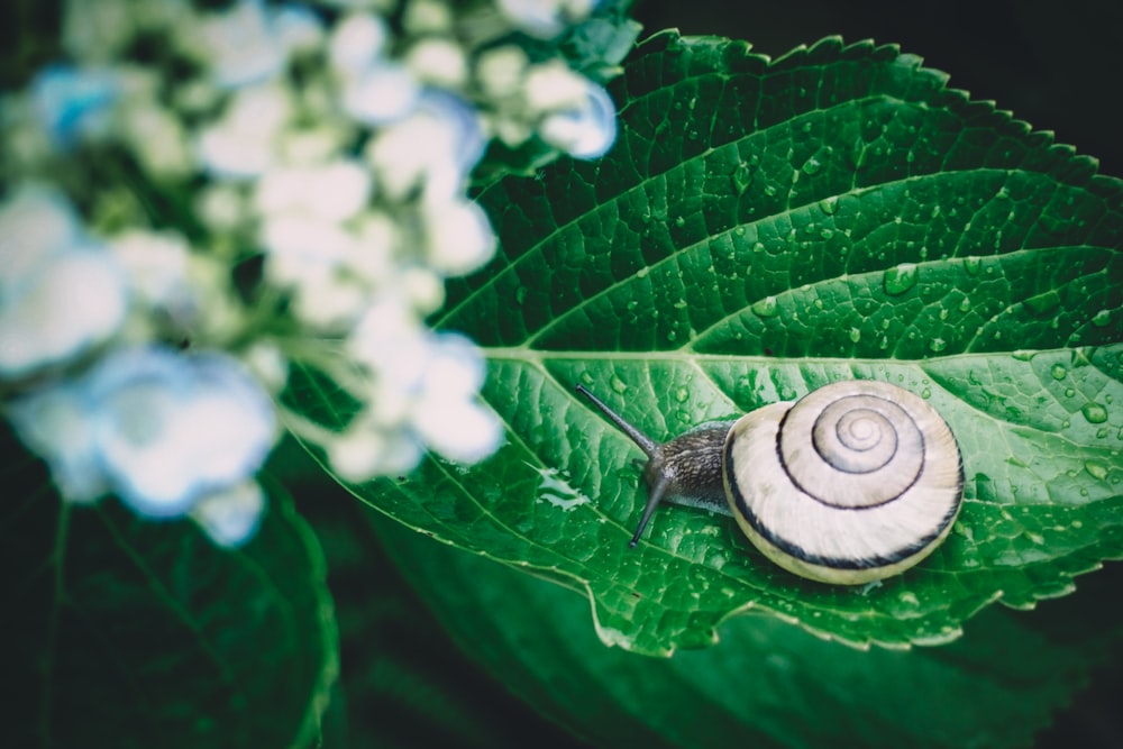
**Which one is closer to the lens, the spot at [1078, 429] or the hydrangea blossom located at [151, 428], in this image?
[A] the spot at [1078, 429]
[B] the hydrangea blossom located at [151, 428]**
[B]

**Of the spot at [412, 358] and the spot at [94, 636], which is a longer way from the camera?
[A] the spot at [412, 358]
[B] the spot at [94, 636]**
[B]

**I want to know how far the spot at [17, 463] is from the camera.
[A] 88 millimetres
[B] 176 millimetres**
[B]

